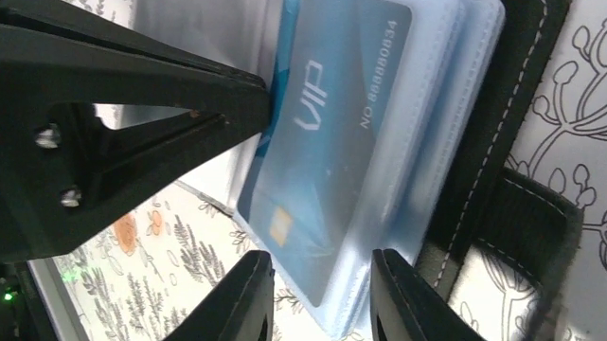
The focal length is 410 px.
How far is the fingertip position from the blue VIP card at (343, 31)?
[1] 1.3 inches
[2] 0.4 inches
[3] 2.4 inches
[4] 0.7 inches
3
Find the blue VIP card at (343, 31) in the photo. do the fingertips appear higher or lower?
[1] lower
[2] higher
1
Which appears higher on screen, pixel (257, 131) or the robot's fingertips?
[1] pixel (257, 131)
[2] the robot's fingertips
1
